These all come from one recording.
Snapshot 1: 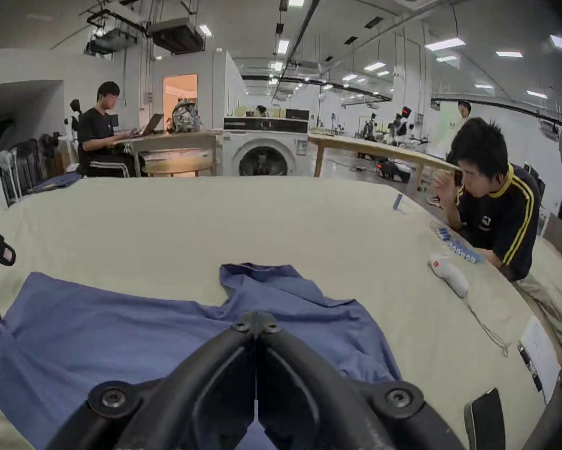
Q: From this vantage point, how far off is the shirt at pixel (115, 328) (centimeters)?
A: 20.2 cm
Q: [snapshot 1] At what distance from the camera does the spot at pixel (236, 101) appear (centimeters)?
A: 673.2 cm
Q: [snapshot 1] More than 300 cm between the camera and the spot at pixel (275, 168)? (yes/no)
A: no
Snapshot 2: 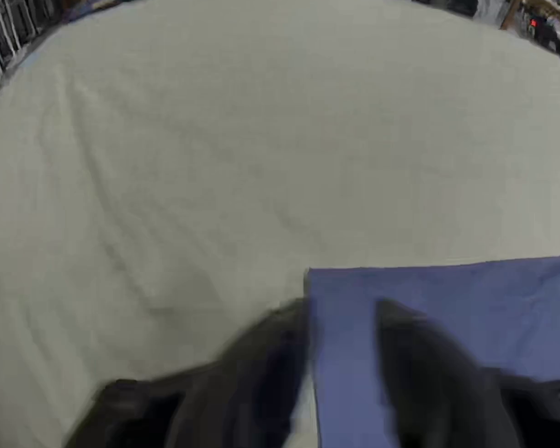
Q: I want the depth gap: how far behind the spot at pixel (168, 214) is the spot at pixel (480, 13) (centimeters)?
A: 47.8 cm
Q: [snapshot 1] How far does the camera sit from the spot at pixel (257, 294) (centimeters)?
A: 29.5 cm
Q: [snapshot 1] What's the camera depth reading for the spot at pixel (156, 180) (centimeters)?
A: 80.2 cm
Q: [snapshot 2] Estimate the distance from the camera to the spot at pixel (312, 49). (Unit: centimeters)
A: 32.2 cm
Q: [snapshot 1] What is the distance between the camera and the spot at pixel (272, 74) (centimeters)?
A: 676.5 cm
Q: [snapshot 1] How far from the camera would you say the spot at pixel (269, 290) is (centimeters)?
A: 29.6 cm
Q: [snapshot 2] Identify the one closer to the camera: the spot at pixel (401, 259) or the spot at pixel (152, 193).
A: the spot at pixel (401, 259)
